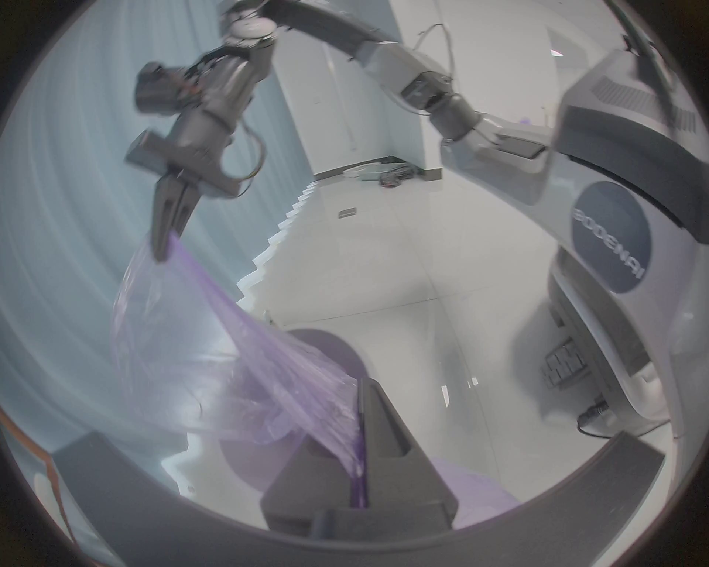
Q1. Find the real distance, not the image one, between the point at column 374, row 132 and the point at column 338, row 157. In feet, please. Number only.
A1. 1.7

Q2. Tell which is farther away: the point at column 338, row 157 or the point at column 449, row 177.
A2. point at column 338, row 157

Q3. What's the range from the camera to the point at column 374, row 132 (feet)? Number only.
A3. 6.1

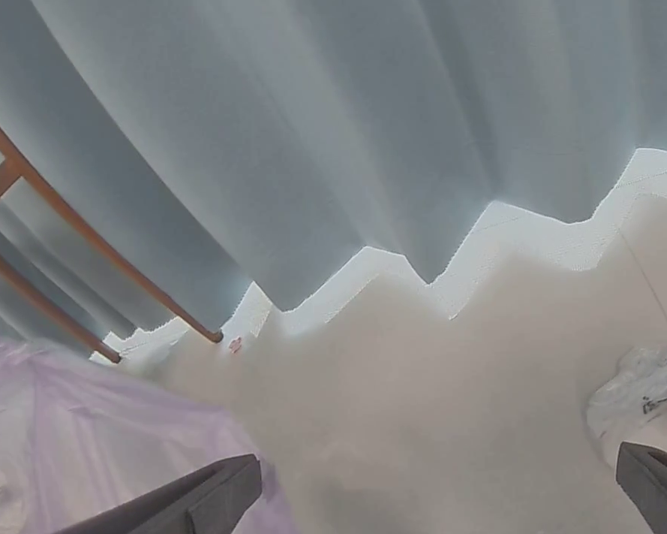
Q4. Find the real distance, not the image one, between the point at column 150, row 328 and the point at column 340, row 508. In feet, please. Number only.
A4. 1.8

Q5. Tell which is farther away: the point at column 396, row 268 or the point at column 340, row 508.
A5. point at column 396, row 268

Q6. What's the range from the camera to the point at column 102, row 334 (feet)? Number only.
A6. 2.6

